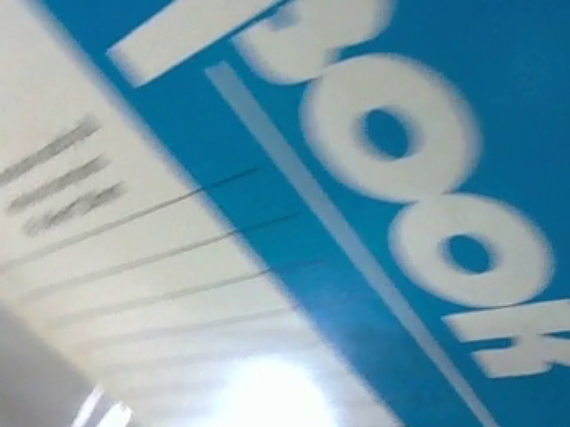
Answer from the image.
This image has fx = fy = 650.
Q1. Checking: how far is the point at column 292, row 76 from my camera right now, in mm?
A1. 71 mm.

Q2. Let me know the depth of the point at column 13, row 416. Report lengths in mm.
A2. Estimated at 220 mm.

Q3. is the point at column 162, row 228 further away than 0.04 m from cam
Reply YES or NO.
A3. YES

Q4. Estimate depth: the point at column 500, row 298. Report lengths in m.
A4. It's roughly 0.080 m from the lens.

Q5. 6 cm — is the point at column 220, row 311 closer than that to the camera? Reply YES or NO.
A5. NO

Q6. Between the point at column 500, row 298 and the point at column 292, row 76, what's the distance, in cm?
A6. That's roughly 3.8 cm.

